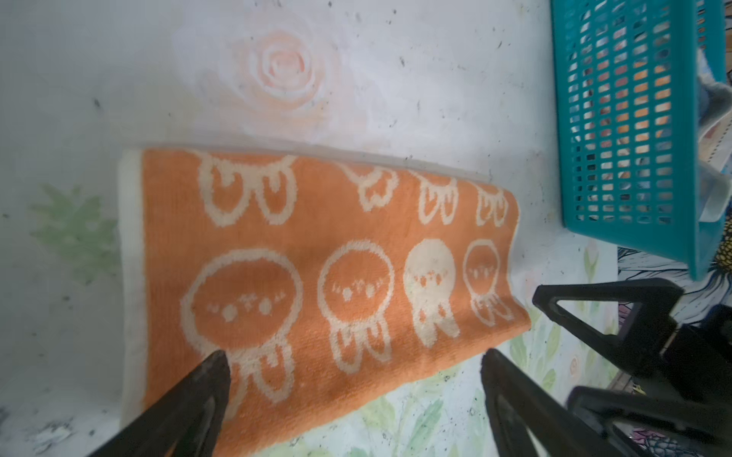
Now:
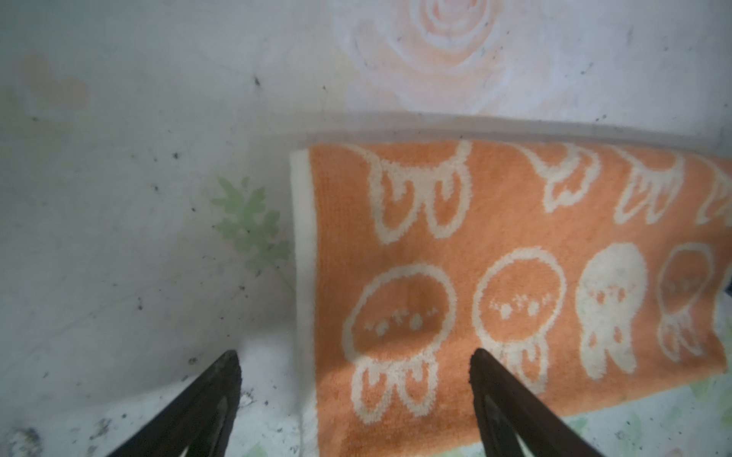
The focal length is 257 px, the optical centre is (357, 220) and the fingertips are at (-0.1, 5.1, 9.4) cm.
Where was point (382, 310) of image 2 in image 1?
[226, 293]
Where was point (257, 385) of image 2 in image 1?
[79, 413]
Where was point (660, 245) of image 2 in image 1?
[459, 240]
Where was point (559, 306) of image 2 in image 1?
[391, 289]
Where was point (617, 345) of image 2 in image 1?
[442, 319]
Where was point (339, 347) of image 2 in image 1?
[178, 328]
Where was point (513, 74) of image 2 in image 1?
[339, 122]
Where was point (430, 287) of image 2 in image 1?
[275, 272]
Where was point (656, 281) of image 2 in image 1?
[462, 268]
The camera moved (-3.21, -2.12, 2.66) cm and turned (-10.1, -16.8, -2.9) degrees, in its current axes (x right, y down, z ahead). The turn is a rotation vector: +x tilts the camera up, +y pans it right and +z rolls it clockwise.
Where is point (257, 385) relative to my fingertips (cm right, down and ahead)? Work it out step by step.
Match in image 1: (79, 413)
Lens distortion: small
With the camera's turn undone = (79, 413) rotated by (10.1, 16.8, 2.9) degrees = (216, 311)
Disparity in y = 311 - 385 = -74 px
Pixels from centre = 311 - 220 = 91 px
Depth = (focal length * move down - pixels from centre * move ahead) / disparity = (257 * (-2.12) - 91 * 2.66) / (-74) = (-544.84 - 242.06) / (-74) = -786.9 / (-74) = 10.6 cm
Right of the camera ≈ -4.1 cm
Down from the camera ≈ 6.4 cm
Offset = (right, down, depth) - fingertips = (-4.1, 6.4, 10.6) - (-0.1, 5.1, 9.4) = (-4.0, 1.3, 1.2) cm
Between the fingers? maybe
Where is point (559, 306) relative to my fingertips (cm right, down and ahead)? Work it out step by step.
Match in image 1: (391, 289)
Lens distortion: small
With the camera's turn undone = (391, 289) rotated by (10.1, 16.8, 2.9) degrees = (468, 249)
Disparity in x = 468 - 559 = -91 px
Pixels from centre = 468 - 357 = 111 px
Depth = (focal length * move right - pixels from centre * move ahead) / disparity = (257 * (-3.21) - 111 * 2.66) / (-91) = (-824.97 - 295.26) / (-91) = -1120.23 / (-91) = 12.3 cm
Right of the camera ≈ 9.7 cm
Down from the camera ≈ 3.9 cm
Offset = (right, down, depth) - fingertips = (9.7, 3.9, 12.3) - (-0.1, 5.1, 9.4) = (9.8, -1.2, 2.9) cm
Between the fingers? no
